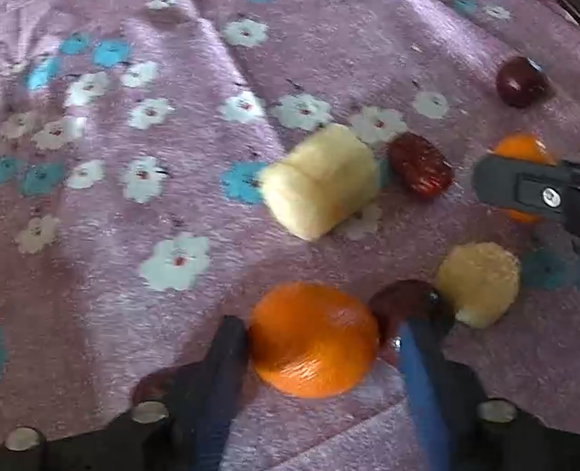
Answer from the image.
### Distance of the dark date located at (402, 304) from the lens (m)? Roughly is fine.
0.13 m

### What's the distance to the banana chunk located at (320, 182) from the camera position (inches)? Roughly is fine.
6 in

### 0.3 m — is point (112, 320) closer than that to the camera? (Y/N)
Y

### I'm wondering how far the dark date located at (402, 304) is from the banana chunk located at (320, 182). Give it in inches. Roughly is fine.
2 in

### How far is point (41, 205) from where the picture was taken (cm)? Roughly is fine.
16 cm

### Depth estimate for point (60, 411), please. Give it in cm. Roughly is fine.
12 cm

